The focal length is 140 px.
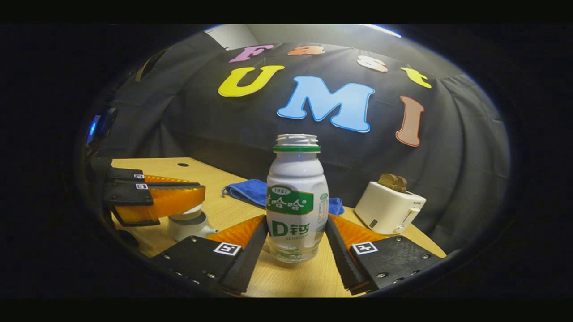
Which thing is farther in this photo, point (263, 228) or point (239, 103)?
point (239, 103)

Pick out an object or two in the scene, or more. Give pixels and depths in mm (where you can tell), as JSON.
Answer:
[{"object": "white toaster", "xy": [389, 208], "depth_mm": 250}, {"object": "white teapot", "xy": [190, 229]}, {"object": "white water bottle", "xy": [296, 201]}]

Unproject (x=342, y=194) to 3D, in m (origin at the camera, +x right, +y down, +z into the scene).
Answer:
(0.213, 0.100, 0.481)

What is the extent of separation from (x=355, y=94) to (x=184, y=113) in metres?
0.797

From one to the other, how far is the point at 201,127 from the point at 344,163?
67.6 centimetres

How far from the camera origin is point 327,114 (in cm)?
43.7

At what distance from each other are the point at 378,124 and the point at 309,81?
0.341 m

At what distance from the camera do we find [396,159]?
1.292ft

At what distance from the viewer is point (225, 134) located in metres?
0.545

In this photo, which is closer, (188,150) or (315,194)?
(315,194)

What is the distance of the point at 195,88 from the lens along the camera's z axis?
0.410 meters

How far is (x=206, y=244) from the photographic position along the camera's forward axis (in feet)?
0.213

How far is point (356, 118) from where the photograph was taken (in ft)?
1.354

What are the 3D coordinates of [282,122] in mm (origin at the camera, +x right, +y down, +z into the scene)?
(-18, -210, 483)

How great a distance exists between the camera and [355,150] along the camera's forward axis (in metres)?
0.439

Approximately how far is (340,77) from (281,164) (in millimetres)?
574

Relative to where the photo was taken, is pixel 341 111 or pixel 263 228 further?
pixel 341 111

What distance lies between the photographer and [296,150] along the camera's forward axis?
0.340 ft
